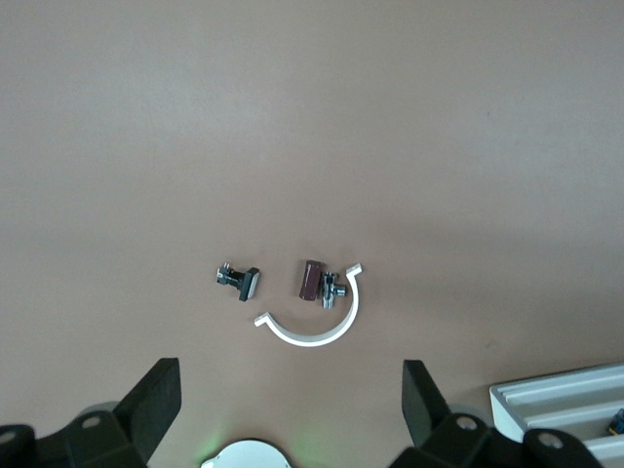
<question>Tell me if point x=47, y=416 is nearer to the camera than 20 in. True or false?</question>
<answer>false</answer>
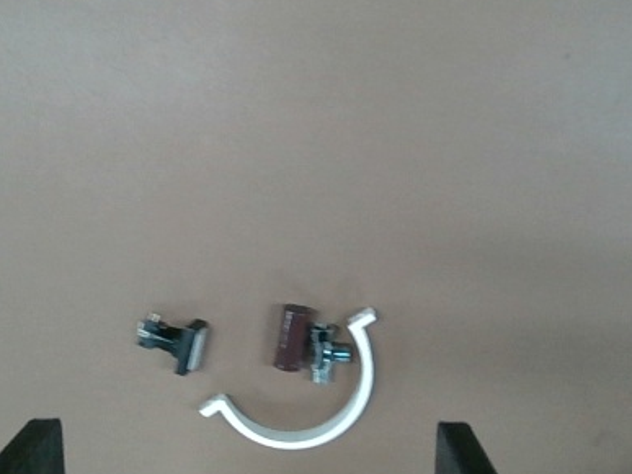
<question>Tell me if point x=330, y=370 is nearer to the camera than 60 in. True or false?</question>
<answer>true</answer>
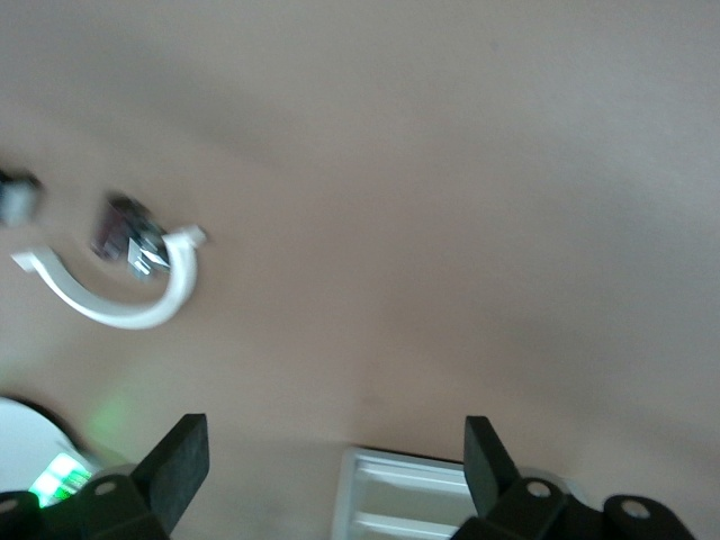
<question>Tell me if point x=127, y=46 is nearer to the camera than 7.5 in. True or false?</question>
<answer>false</answer>
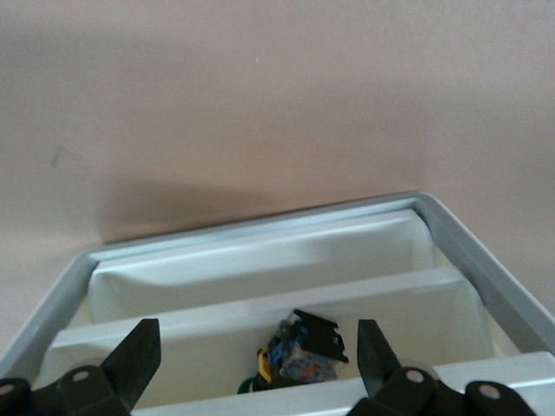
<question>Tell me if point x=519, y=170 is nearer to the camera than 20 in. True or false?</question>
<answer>true</answer>
